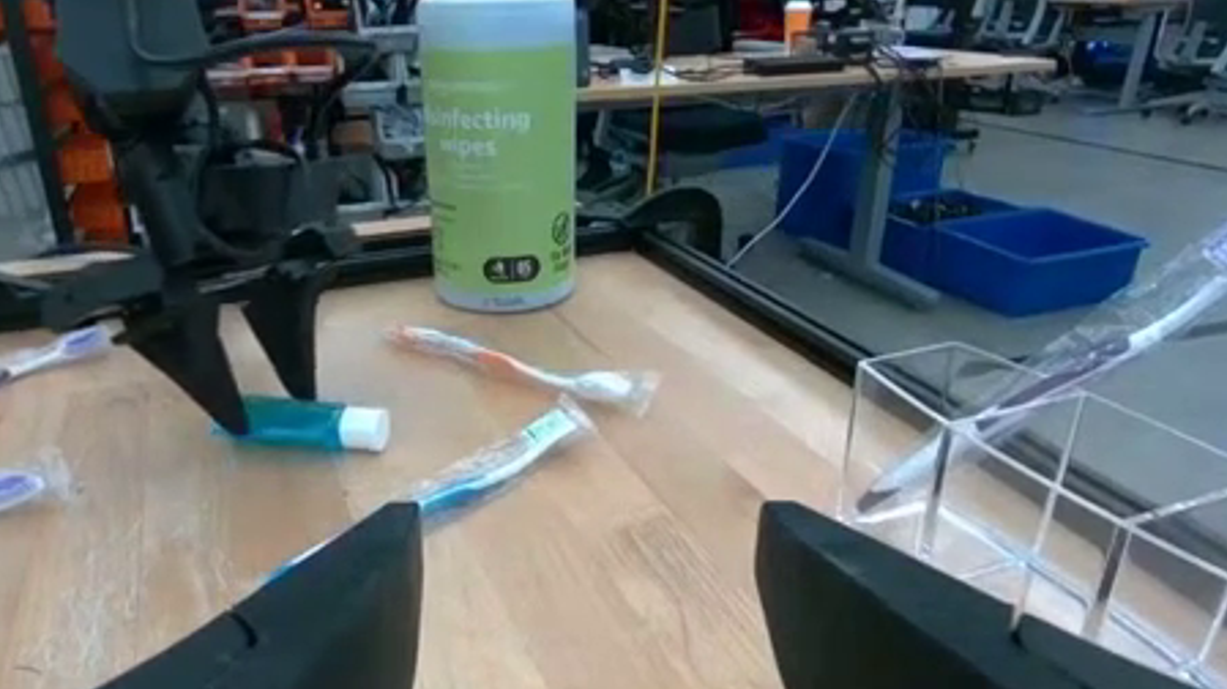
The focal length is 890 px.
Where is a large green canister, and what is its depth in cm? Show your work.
Pixel: (495, 34)
Opposite edges: (426, 155), (571, 147)
Apparent size = sqrt((571 - 426)**2 + (155 - 147)**2) = 145 px
Real size ~ 10.0 cm
Distance = focal length * real size / apparent size = 890 * 10.0 / 145 = 61.4 cm
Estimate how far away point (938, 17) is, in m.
4.343
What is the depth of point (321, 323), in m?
0.644
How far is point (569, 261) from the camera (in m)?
0.663
